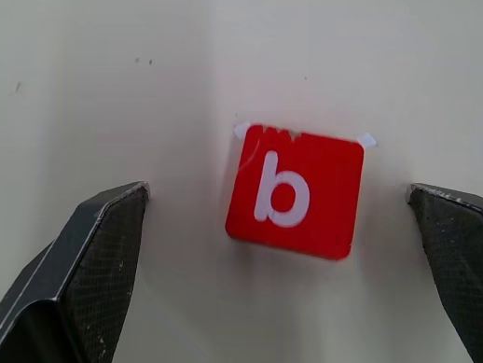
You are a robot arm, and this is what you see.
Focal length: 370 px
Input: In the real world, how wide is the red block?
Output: 3.1 cm.
